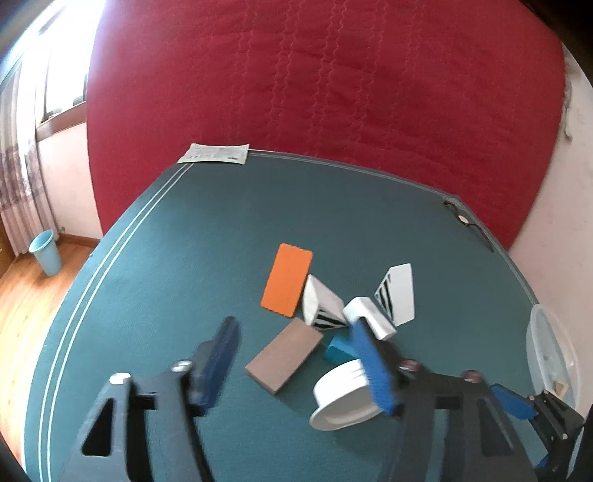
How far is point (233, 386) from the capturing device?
5.59 inches

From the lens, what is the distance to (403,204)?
16.37 inches

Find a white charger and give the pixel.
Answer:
(368,319)

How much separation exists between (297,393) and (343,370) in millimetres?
59

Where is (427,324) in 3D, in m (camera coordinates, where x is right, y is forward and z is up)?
(0.138, 0.210, -0.068)

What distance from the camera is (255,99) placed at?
17.13 inches

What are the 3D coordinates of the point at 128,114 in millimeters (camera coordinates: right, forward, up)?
(-473, 404, 408)

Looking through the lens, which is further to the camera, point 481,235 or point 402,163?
point 402,163

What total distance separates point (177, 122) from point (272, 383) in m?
0.607

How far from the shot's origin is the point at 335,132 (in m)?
0.494

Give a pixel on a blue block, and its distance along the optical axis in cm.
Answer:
(338, 350), 15.6 cm

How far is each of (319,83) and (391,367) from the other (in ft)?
1.858

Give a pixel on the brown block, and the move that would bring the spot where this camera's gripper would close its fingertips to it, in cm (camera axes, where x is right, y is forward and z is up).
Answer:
(283, 355), offset (-1.0, 2.3, -3.3)

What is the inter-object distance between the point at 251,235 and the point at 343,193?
20.9cm

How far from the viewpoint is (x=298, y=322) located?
0.575 feet

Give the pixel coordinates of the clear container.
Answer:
(548, 355)

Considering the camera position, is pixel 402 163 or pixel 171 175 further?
pixel 402 163

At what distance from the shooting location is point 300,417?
133 mm

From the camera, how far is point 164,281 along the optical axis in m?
0.196

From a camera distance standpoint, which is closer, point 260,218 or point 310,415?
point 310,415

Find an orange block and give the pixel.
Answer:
(286, 280)

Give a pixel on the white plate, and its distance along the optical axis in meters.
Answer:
(342, 396), 0.101 meters

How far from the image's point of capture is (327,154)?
0.529m
